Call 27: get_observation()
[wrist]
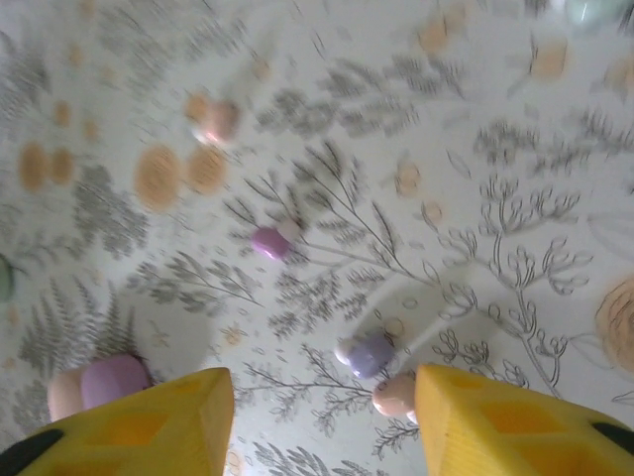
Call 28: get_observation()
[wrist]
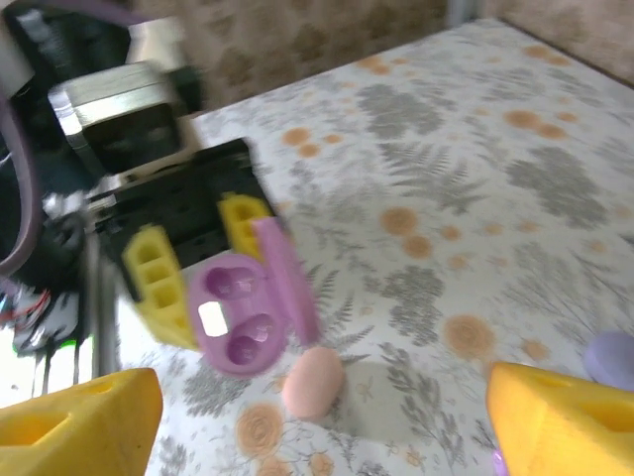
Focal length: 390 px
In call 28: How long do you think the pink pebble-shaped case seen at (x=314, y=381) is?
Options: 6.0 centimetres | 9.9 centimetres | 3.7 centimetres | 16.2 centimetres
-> 6.0 centimetres
